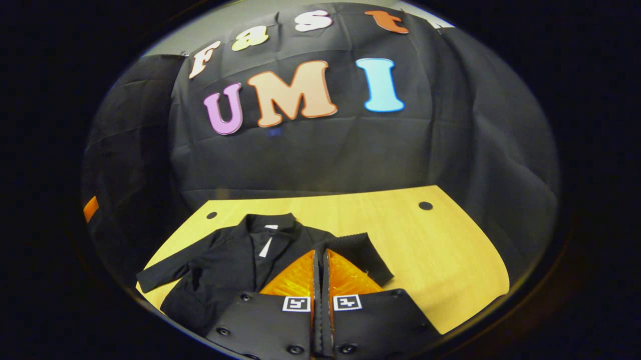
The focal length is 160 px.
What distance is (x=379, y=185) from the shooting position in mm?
721

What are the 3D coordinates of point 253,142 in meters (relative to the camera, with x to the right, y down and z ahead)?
(-0.322, -0.310, 0.755)

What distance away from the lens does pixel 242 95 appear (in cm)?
61.8

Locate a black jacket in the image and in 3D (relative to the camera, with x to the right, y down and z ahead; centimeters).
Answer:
[220,265], at (-25.8, 21.1, 34.9)

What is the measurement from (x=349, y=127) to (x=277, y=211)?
1.602 ft

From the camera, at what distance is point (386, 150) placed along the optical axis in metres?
0.635

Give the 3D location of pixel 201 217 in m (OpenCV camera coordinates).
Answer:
(-0.536, 0.112, 0.626)

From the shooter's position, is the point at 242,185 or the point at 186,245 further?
the point at 242,185

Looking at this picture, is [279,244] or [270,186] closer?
[279,244]

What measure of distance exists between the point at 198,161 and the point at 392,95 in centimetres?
118.1

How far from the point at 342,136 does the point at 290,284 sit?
681 mm

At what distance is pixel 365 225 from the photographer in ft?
1.559

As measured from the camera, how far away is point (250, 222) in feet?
1.769

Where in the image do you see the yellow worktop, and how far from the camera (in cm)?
[400,240], 38.9 cm

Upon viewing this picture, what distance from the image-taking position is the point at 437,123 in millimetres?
504

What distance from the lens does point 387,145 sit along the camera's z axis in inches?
24.53

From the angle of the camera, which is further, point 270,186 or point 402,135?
point 270,186

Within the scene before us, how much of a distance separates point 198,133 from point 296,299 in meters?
1.153

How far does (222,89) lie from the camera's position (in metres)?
0.610
